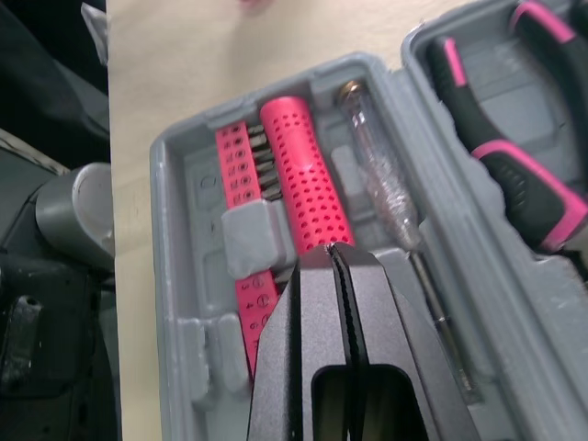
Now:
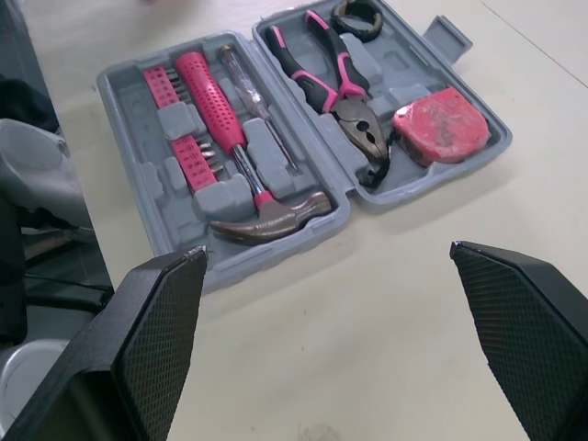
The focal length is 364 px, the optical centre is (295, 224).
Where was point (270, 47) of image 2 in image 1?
[435, 83]
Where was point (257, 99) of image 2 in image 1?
[399, 205]
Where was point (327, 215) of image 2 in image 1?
out of view
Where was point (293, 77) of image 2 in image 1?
[479, 154]
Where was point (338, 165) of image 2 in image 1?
[587, 421]
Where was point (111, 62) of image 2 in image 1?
[188, 105]
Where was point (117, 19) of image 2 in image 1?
[206, 35]
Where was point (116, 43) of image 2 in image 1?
[198, 73]
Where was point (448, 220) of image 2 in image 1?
out of view
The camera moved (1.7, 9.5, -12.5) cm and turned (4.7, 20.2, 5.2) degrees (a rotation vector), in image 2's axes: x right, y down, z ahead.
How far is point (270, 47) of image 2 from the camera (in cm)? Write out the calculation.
In image 1: (435, 83)
Lens distortion: small
Corrected for the turn = (435, 83) rotated by (-4.7, -20.2, -5.2) degrees = (288, 118)
Shift in y = 118 - 47 = 71 px
Pixels from centre = 118 - 224 = -106 px
Depth = (focal length × move down - pixels from centre × move ahead) / shift = (364 × 9.5 - (-106) × (-12.5)) / 71 = (3458 - 1325) / 71 = 2133 / 71 = 30.0 cm
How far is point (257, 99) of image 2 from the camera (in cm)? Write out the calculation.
In image 1: (399, 205)
Lens distortion: small
Corrected for the turn = (399, 205) rotated by (-4.7, -20.2, -5.2) degrees = (267, 232)
Shift in y = 232 - 99 = 133 px
Pixels from centre = 232 - 224 = 8 px
Depth = (focal length × move down - pixels from centre × move ahead) / shift = (364 × 9.5 - 8 × (-12.5)) / 133 = (3458 - (-100)) / 133 = 3558 / 133 = 26.8 cm
